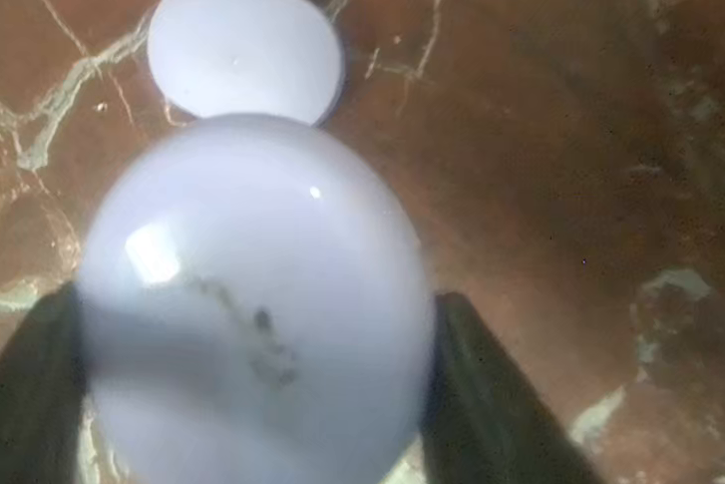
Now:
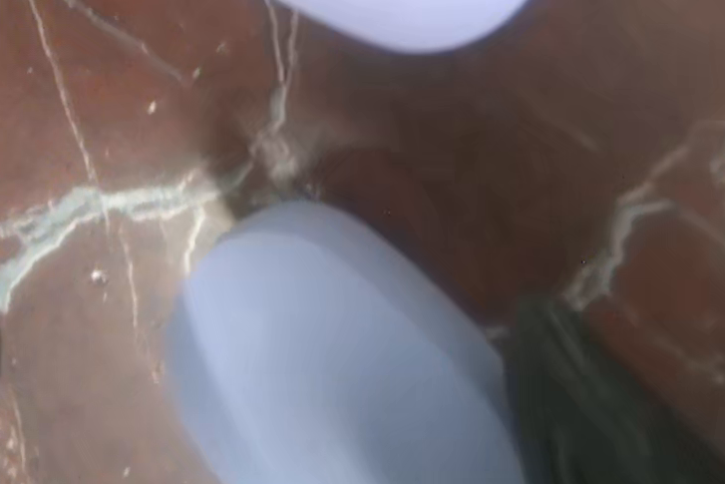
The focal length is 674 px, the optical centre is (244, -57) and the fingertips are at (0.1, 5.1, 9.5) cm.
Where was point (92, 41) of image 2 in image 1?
out of view
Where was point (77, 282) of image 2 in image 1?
[88, 118]
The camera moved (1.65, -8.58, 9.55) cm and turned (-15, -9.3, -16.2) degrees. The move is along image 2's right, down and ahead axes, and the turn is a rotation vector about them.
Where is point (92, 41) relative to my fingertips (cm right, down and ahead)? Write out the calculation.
Same point in image 1: out of view, so can't triangulate
Depth by eye ≈ 14.8 cm
Right of the camera ≈ -3.4 cm
Down from the camera ≈ 2.0 cm
From the fingertips = (right, down, depth) − fingertips = (-3.4, 2.0, 14.8) − (0.1, 5.1, 9.5) = (-3.5, -3.1, 5.3) cm
Between the fingers? no
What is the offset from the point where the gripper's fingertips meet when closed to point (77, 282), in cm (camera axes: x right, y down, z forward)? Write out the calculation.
Same point in image 1: (88, 118)
Lens distortion: small
With the camera's turn undone = (88, 118) rotated by (15, 9.3, 16.2) degrees = (186, -95)
Parallax in y = -95 − 282 = -377 px
Pixels from centre = -95 − (-57) = -38 px
Depth = (focal length × move down − pixels from centre × move ahead) ÷ parallax = (674 × (-8.58) − (-38) × 9.55) ÷ (-377) = (-5782.92 − (-362.9)) ÷ (-377) = -5420.02 ÷ (-377) = 14.4 cm
Right of the camera ≈ -3.6 cm
Down from the camera ≈ 6.8 cm
From the fingertips = (right, down, depth) − fingertips = (-3.6, 6.8, 14.4) − (0.1, 5.1, 9.5) = (-3.7, 1.7, 4.9) cm
Between the fingers? no
